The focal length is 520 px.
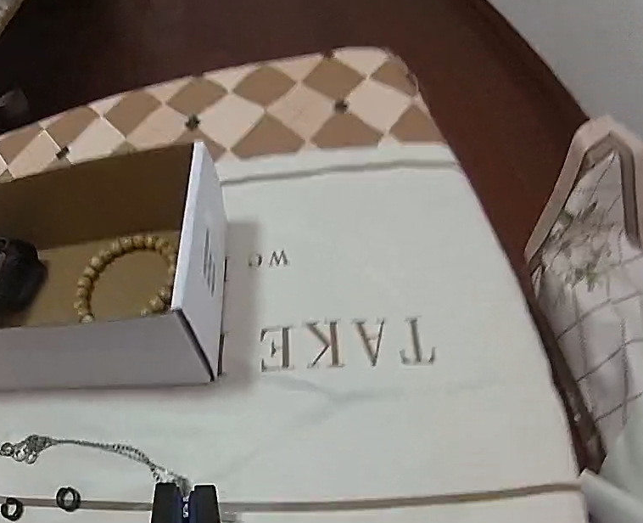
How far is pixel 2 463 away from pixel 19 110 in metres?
1.36

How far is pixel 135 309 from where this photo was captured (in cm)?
30.4

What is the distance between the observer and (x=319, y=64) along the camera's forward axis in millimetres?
456

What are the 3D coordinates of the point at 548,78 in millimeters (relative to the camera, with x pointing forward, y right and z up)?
(1106, 553, 443)

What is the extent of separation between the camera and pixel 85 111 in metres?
0.45

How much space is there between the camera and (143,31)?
1.50 meters

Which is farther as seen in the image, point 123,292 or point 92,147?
point 92,147

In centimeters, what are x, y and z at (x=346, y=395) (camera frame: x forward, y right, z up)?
(26.5, 1.4, -6.8)

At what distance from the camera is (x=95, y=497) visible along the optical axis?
0.23 m

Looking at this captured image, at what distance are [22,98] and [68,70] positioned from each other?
0.18 metres

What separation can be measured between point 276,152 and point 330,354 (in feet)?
0.56

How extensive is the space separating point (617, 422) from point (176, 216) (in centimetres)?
51.4

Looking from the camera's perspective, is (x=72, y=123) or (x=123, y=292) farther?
(x=72, y=123)

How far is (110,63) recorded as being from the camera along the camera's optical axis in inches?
54.76

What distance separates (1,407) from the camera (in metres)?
0.27

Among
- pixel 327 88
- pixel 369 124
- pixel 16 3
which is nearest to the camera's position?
pixel 369 124

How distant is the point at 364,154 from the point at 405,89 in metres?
0.09

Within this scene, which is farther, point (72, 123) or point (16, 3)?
point (16, 3)

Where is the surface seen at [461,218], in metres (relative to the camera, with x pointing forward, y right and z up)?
(0.337, 0.093, 0.030)

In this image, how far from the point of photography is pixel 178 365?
0.839 ft

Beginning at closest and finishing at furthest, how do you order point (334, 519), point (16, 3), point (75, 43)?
point (334, 519), point (16, 3), point (75, 43)

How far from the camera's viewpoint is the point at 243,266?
32.2 cm

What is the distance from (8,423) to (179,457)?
0.12m
